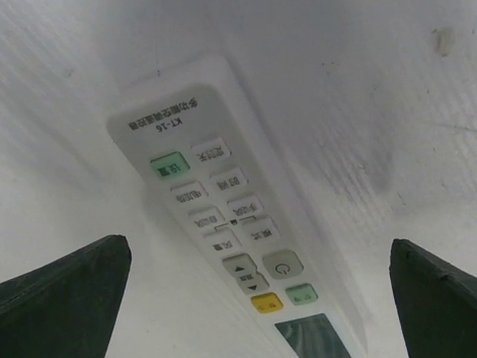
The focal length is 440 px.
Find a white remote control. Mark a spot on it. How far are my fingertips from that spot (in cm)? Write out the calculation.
Where the fingertips would meet: pixel (256, 240), depth ≈ 14.9 cm
White remote control: pixel (186, 131), depth ≈ 11.8 cm
Ahead = object depth - fingertip depth = 11.8 - 14.9 = -3.1 cm
Right of the fingertips ≈ -1.8 cm
Down from the fingertips ≈ -3.3 cm
Total distance = √(ahead² + right² + down²) = √((-3.1)² + (-1.8)² + (-3.3)²) = 4.9 cm
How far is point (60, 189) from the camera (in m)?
0.16
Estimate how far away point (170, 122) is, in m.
0.12
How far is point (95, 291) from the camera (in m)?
0.12
